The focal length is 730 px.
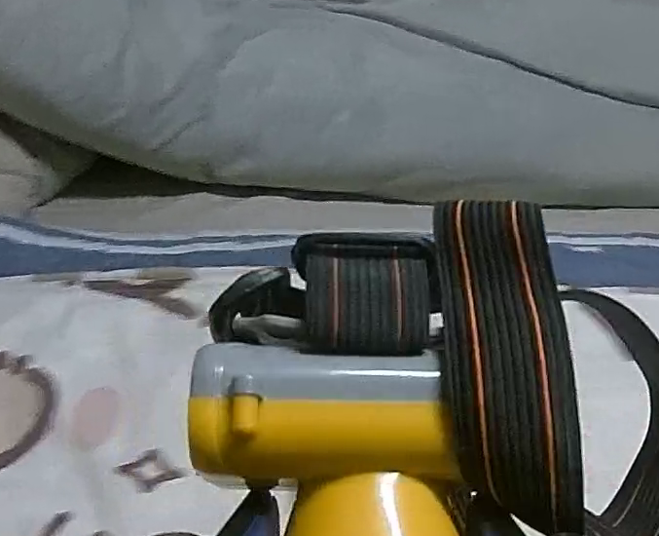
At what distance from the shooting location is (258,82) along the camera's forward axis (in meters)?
0.622

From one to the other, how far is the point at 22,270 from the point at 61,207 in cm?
15.4

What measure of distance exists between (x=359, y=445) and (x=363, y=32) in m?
0.607

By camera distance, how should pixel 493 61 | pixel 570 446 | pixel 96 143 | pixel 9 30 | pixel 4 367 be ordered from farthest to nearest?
pixel 493 61
pixel 96 143
pixel 9 30
pixel 4 367
pixel 570 446

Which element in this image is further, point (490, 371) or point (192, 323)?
point (192, 323)

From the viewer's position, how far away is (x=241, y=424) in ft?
0.394

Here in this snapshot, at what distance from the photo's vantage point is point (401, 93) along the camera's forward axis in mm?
637

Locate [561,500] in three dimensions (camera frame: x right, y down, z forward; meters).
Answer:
(0.038, 0.038, 0.112)

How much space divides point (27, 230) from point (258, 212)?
19.8cm

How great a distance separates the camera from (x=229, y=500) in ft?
1.197

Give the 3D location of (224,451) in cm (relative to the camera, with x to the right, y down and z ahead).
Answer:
(-1.8, 3.1, 12.2)

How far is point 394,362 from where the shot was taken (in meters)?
0.126

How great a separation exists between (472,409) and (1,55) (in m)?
0.547

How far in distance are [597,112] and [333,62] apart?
0.255m

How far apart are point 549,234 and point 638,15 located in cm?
30.7

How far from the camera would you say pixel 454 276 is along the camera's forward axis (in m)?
0.130

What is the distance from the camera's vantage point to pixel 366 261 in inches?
5.33

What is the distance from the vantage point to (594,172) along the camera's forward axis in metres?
0.649

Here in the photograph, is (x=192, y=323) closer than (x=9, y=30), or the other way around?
(x=192, y=323)

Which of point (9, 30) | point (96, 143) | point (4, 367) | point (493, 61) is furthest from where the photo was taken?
point (493, 61)

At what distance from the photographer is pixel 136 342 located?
0.445m

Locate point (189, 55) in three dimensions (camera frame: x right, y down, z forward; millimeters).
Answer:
(-122, -186, 607)

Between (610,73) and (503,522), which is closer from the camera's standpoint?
(503,522)
